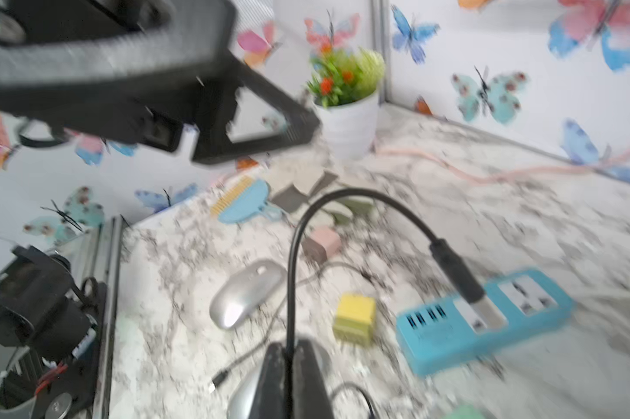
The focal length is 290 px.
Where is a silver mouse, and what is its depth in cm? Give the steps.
Pixel: (251, 286)
Edges: (213, 319), (277, 263)
Apparent size = √((277 − 213)² + (319 − 263)²) = 85 px
Actual size ≈ 11.0 cm
Depth = focal length × actual size / apparent size = 290 × 11.0 / 85 = 37.5 cm
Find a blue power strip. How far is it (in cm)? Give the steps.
Pixel: (445, 336)
Edges: (401, 349), (562, 290)
Apparent size = √((562 − 401)² + (349 − 290)²) = 171 px
Actual size ≈ 16.1 cm
Depth = focal length × actual size / apparent size = 290 × 16.1 / 171 = 27.3 cm
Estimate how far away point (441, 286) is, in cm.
34.6
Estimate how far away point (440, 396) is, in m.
0.267
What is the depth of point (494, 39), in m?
0.502
